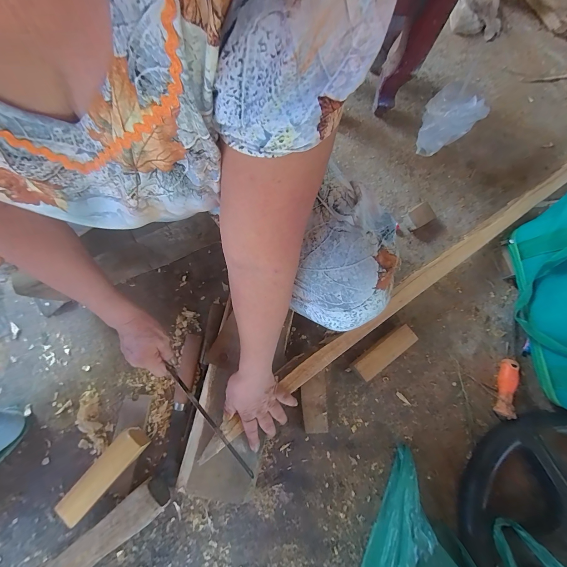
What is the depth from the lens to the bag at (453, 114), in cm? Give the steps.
Edges: (416, 152), (482, 96)
Physical size parallel to the image plane ≈ 20.3 cm
Apparent size = √((482 - 416)² + (152 - 96)²) = 87 px
Focal length ≈ 270 px
Depth = focal length · physical size / apparent size = 270 · 20.3 / 87 = 63.0 cm
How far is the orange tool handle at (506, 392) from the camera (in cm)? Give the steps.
Edges: (510, 358), (504, 418)
Physical size parallel to the image plane ≈ 11.5 cm
Apparent size = √((510 - 504)² + (418 - 358)²) = 60 px
Depth = focal length · physical size / apparent size = 270 · 11.5 / 60 = 51.8 cm
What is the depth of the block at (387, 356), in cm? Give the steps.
Edges: (357, 374), (411, 329)
Physical size parallel to the image plane ≈ 13.4 cm
Apparent size = √((411 - 357)² + (374 - 329)²) = 70 px
Depth = focal length · physical size / apparent size = 270 · 13.4 / 70 = 51.7 cm
